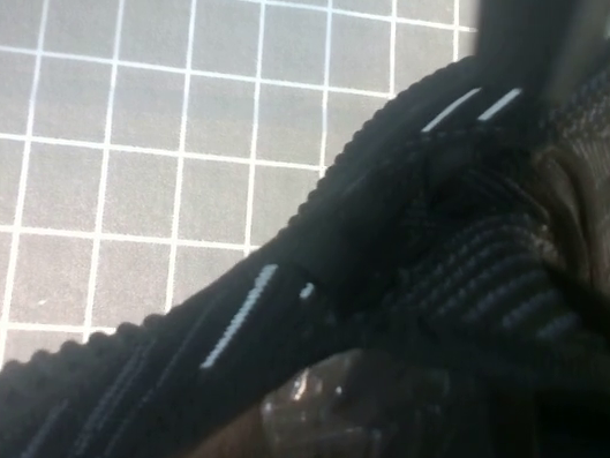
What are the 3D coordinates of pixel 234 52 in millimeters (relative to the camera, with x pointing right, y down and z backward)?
(-39, -99, -388)

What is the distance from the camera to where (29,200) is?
1.144ft

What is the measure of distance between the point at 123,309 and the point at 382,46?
21.0 cm

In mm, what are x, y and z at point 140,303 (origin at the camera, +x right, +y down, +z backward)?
(-84, 38, -350)

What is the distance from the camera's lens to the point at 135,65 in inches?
14.72

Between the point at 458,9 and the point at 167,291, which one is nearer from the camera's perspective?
the point at 167,291

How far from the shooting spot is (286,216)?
376 millimetres

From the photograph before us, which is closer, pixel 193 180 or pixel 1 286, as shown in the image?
pixel 1 286

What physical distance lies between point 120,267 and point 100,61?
11.1 centimetres

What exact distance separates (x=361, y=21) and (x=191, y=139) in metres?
0.12

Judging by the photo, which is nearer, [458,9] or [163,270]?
[163,270]

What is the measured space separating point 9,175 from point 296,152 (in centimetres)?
15.0

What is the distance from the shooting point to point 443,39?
0.42 m

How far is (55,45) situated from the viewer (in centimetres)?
36.6

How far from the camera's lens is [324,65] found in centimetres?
39.9

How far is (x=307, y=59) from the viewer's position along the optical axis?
0.40 metres

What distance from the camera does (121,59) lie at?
1.223 ft
